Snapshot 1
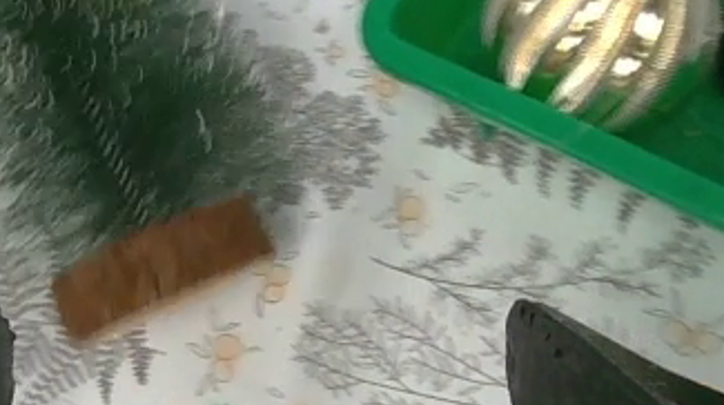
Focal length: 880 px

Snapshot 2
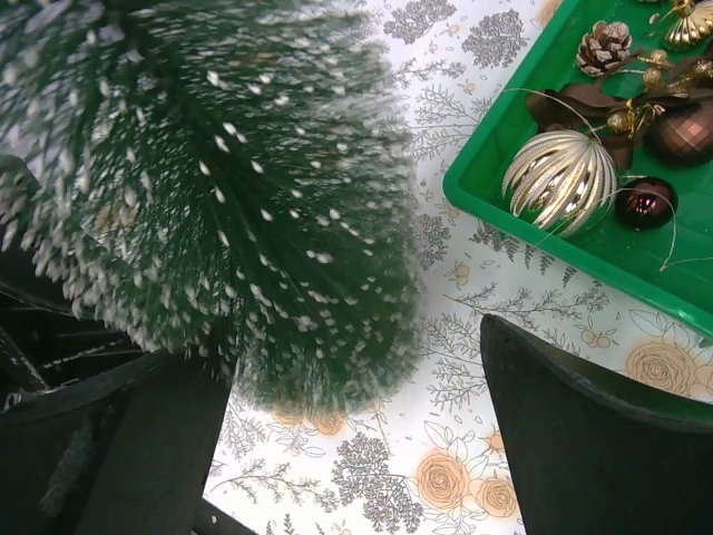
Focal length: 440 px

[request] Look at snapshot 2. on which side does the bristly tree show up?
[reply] left
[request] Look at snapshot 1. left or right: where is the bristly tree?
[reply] left
